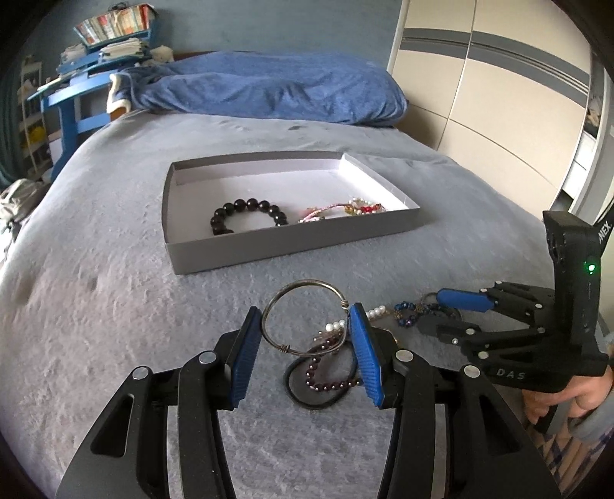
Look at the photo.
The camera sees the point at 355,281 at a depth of 8 inches.
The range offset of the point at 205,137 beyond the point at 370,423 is 14 inches.
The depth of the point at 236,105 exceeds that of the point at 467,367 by 29 inches.
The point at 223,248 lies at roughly 7 inches from the camera.
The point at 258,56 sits 34 inches from the camera.
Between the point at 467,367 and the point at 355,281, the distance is 6 inches.
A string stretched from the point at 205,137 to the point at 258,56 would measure 32 inches.
